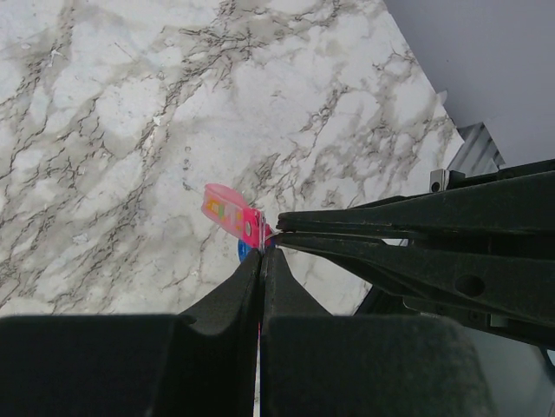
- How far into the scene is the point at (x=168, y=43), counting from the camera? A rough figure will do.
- Approximately 13 in
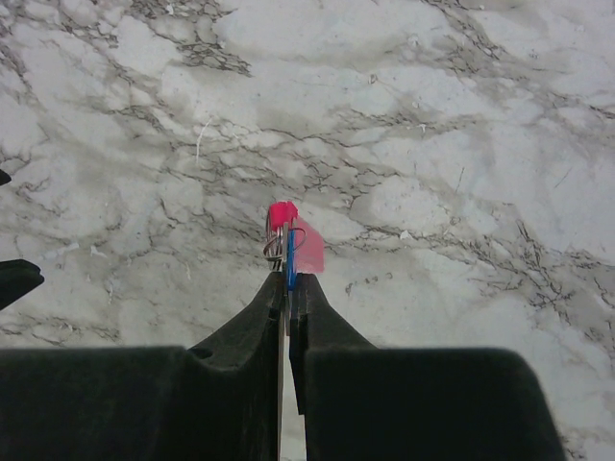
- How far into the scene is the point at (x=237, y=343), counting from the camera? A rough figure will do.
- Approximately 3 in
